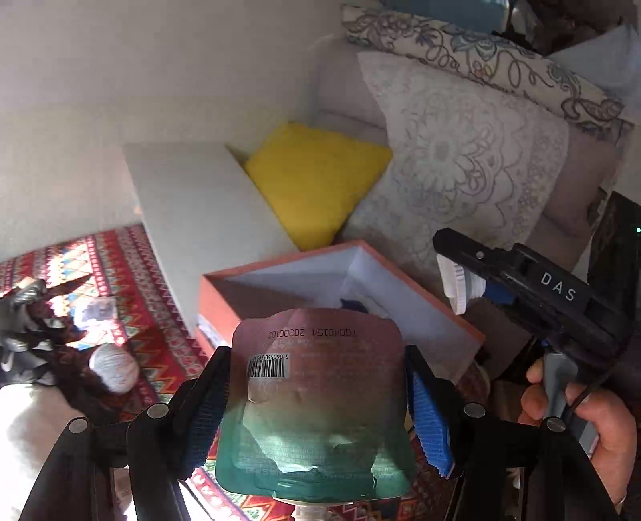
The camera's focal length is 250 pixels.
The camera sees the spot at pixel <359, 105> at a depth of 71 cm.
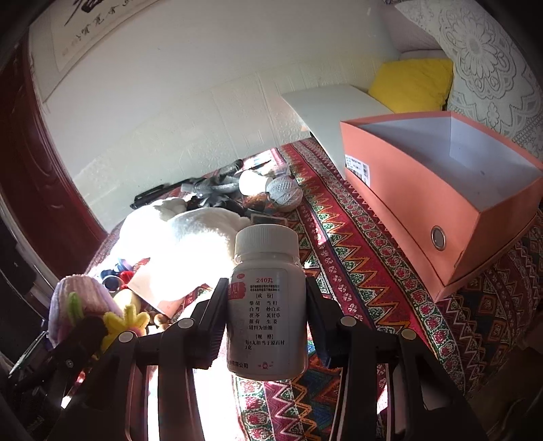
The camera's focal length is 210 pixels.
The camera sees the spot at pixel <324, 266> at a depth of 28 cm.
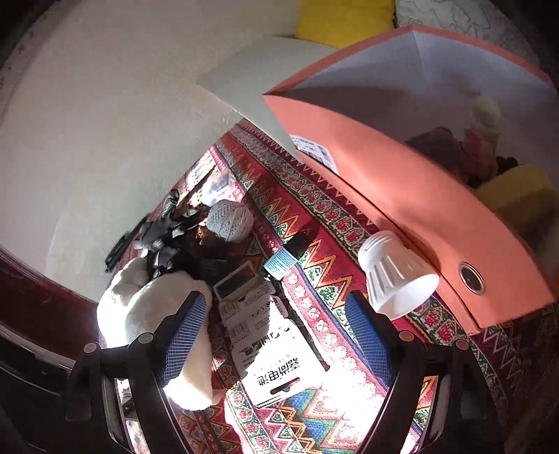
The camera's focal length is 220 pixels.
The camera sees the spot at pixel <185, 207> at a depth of 48 cm.
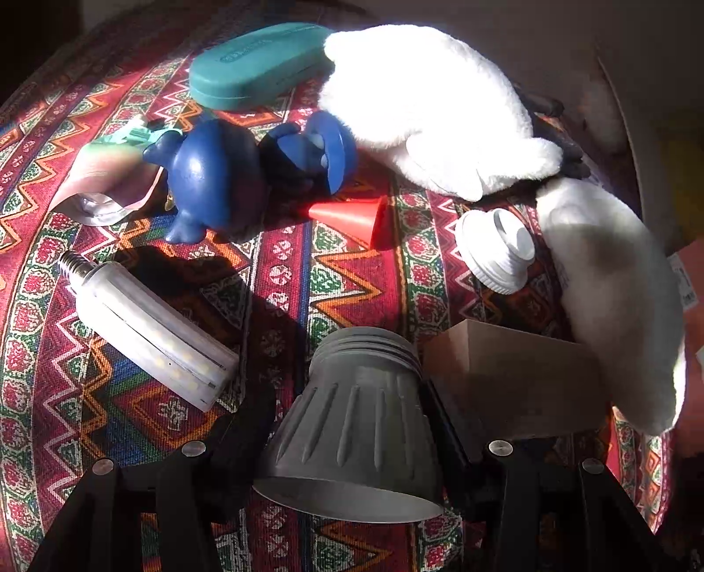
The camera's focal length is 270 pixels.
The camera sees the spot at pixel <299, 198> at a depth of 16 cm.
